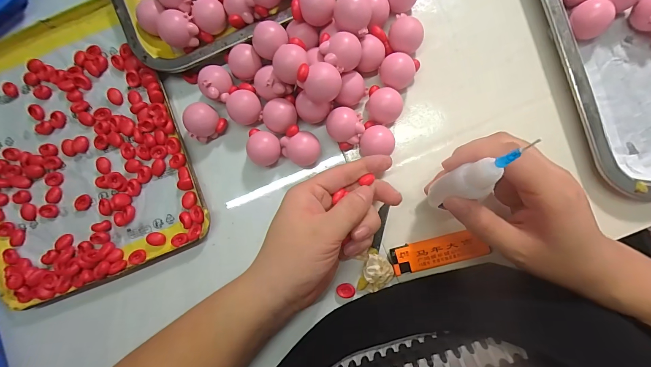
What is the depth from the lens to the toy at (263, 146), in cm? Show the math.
Edge pixels: (262, 130), (263, 167)
Physical size across the line of sight ≈ 3.2 cm
Size in pixels = √((263 - 262)² + (167 - 130)²) = 37 px
Focal length ≈ 300 px
Depth = focal length · physical size / size in pixels = 300 · 3.2 / 37 = 25.9 cm
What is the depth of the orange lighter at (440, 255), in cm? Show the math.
Edge pixels: (392, 267), (486, 244)
Physical size across the line of sight ≈ 8.2 cm
Size in pixels = √((486 - 392)² + (267 - 244)²) = 97 px
Depth = focal length · physical size / size in pixels = 300 · 8.2 / 97 = 25.4 cm
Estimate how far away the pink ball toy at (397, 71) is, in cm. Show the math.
Edge pixels: (378, 70), (416, 69)
Physical size across the line of sight ≈ 3.3 cm
Size in pixels = √((416 - 378)² + (70 - 69)²) = 38 px
Depth = focal length · physical size / size in pixels = 300 · 3.3 / 38 = 26.1 cm
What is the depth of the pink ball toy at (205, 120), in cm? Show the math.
Edge pixels: (187, 106), (220, 135)
Physical size across the line of sight ≈ 3.9 cm
Size in pixels = √((220 - 187)² + (135 - 106)²) = 44 px
Depth = focal length · physical size / size in pixels = 300 · 3.9 / 44 = 26.6 cm
